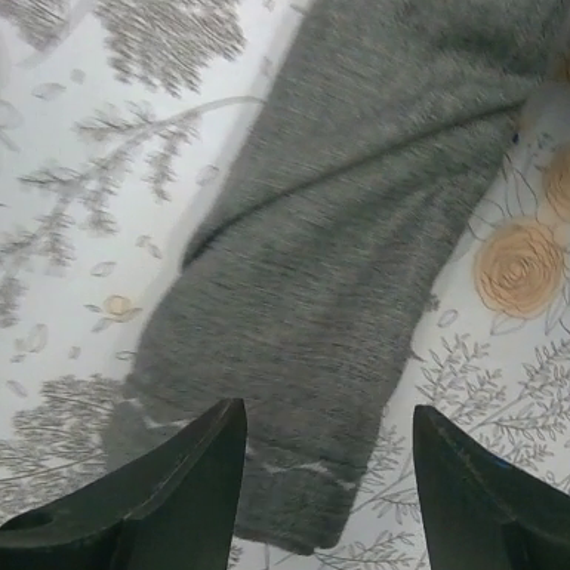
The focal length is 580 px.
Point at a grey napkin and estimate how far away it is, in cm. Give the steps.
Pixel: (375, 148)
Opposite edges: (228, 181), (435, 273)
Size in pixels = √((435 - 228)² + (273 - 181)²) = 227 px
Physical size ≈ 8.1 cm
Distance = focal length · physical size / size in pixels = 580 · 8.1 / 227 = 20.7 cm
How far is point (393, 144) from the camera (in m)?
0.19
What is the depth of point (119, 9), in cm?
19.5
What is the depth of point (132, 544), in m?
0.07
